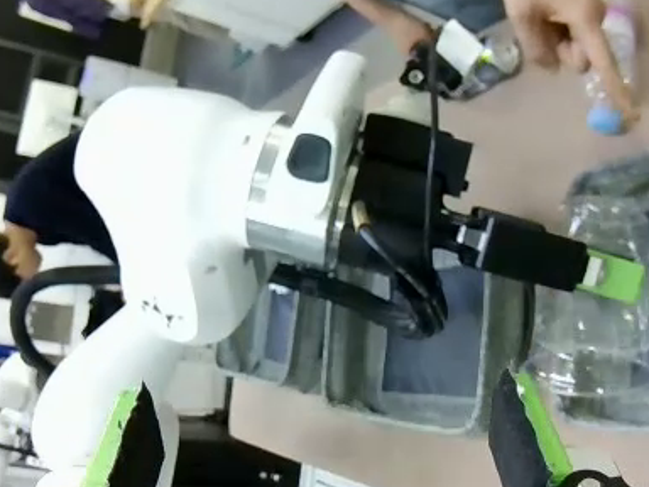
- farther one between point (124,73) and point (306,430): point (124,73)
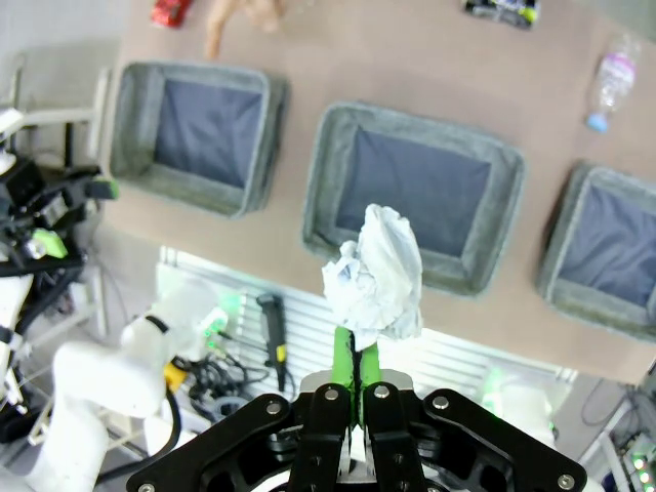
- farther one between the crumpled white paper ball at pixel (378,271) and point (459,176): point (459,176)
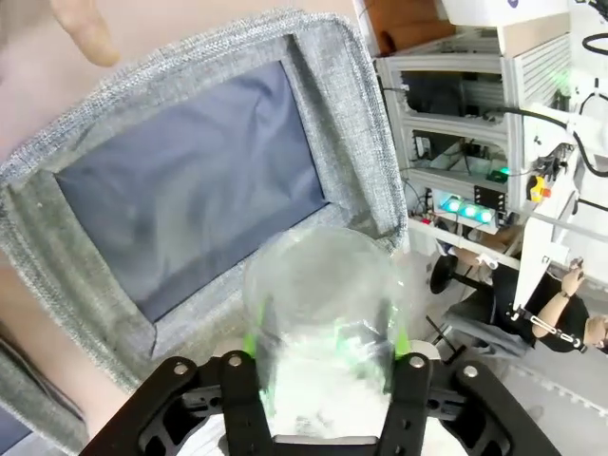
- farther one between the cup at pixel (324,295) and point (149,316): point (149,316)
